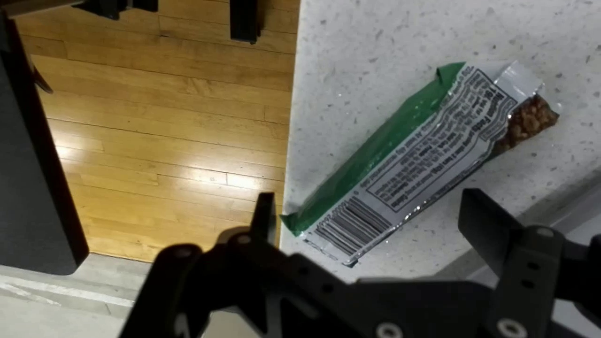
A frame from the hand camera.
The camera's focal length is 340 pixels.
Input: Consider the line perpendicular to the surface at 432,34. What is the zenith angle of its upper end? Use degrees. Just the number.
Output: 0
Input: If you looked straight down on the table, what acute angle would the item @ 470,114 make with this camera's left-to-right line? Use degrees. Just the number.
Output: 46
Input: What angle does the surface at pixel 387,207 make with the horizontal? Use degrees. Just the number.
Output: 6
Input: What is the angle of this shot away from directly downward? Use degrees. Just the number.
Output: 34
